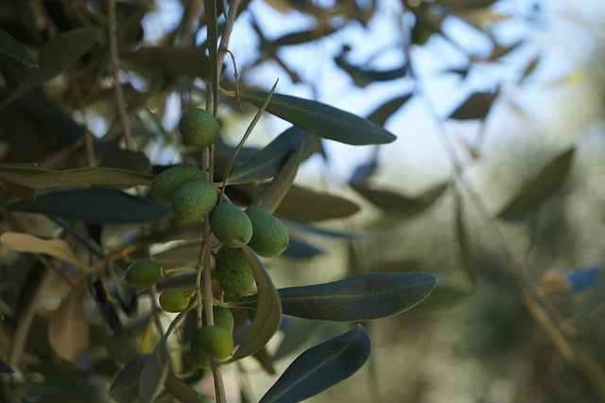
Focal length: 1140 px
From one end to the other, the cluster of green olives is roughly 7 centimetres.
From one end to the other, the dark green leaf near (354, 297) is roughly 6 centimetres.
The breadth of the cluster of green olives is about 5 centimetres.
